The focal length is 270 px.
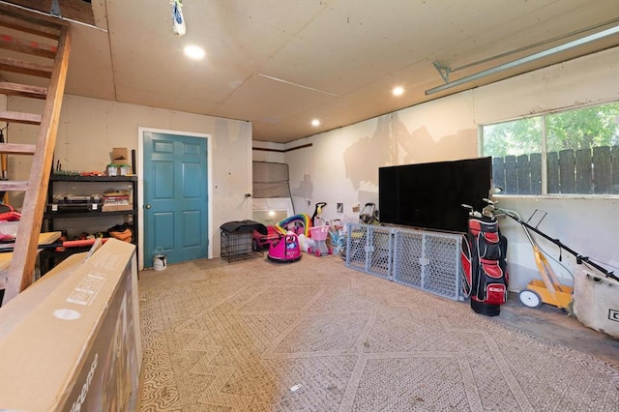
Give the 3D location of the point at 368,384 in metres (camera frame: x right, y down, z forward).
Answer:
(0.37, 1.12, 1.69)

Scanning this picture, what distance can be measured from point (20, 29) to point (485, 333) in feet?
14.6

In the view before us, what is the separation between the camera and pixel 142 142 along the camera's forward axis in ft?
13.5

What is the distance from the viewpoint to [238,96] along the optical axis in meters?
3.73

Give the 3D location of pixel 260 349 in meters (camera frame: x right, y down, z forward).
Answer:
(-0.37, 1.10, 2.06)

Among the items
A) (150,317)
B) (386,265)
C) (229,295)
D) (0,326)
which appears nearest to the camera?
(0,326)

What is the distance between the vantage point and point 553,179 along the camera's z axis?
2855 millimetres

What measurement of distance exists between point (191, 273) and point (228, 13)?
10.7ft

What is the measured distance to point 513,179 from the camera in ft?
10.3

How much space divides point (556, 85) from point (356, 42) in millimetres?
2183

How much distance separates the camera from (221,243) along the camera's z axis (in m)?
4.80

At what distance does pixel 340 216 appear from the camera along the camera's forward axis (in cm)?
554

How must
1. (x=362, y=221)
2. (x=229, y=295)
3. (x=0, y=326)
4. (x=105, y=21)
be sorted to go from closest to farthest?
(x=0, y=326), (x=105, y=21), (x=229, y=295), (x=362, y=221)

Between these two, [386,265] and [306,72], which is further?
[386,265]

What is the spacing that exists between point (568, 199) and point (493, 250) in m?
0.97

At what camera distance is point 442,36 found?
232 cm

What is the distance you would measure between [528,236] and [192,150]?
4.77 metres

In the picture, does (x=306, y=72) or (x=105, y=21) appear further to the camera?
(x=306, y=72)

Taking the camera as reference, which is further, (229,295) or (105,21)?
(229,295)

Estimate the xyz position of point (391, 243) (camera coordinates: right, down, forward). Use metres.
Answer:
(1.13, 0.51, 3.72)

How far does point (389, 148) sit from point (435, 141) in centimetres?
82

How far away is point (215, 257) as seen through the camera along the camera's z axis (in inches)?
187

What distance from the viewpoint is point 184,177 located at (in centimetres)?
447
